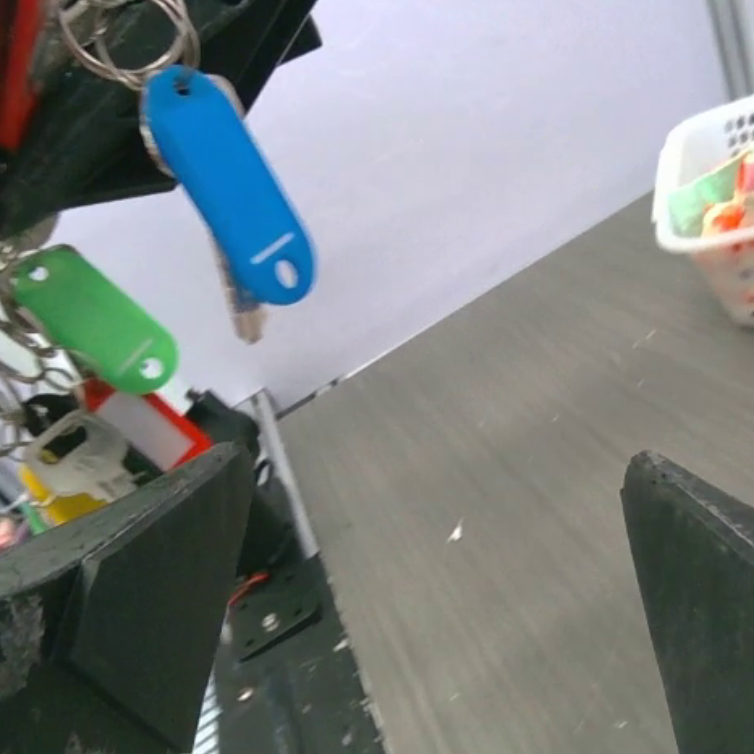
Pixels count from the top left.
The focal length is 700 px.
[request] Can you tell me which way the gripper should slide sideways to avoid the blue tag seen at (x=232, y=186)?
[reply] right
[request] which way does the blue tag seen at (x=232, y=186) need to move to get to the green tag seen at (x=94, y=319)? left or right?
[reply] left
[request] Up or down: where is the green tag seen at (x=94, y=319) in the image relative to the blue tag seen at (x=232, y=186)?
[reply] down
